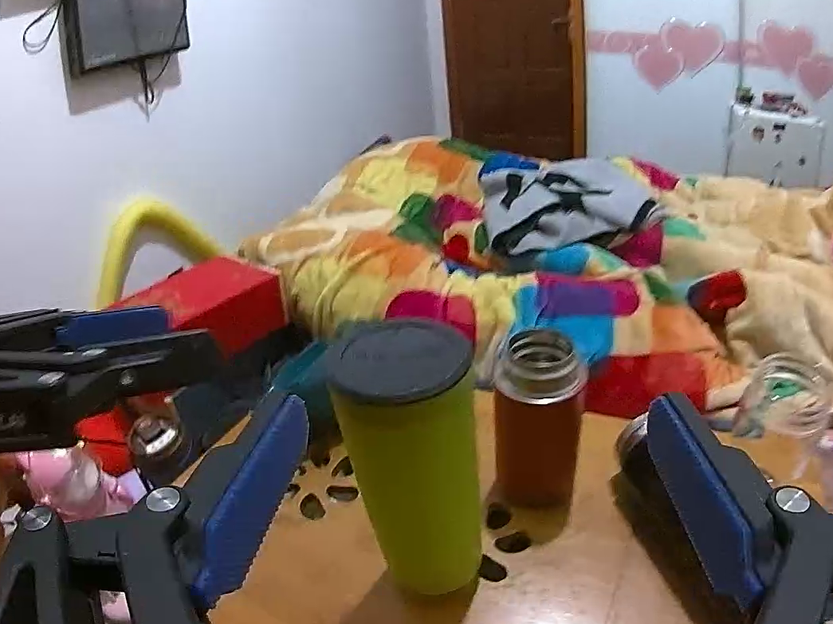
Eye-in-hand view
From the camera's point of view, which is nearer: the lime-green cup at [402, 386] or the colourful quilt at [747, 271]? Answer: lime-green cup
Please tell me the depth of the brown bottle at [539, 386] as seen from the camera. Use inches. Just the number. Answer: 11.2
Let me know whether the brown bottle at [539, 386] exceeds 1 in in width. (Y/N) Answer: Y
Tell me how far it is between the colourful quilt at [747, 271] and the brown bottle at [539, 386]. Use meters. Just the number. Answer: 0.507
